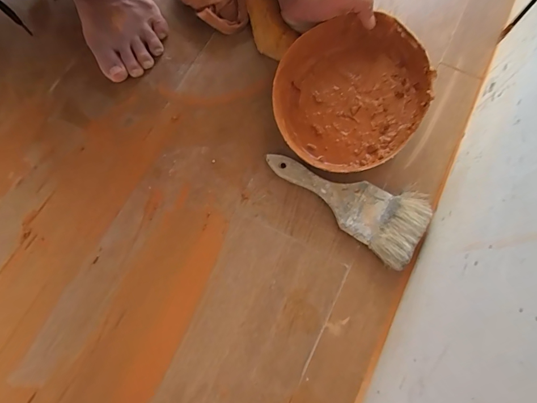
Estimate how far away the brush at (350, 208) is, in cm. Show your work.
Edges: (268, 154), (407, 264)
Actual size across the view ≈ 21.0 cm
Size in the image = √((407 - 268)² + (264 - 154)²) = 177 px
Focal length ≈ 340 px
Depth = focal length × actual size / size in the image = 340 × 21.0 / 177 = 40.3 cm
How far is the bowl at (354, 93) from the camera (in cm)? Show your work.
Edges: (272, 92), (433, 92)
Actual size across the view ≈ 19.5 cm
Size in the image = 433 - 272 = 161 px
Depth = focal length × actual size / size in the image = 340 × 19.5 / 161 = 41.2 cm
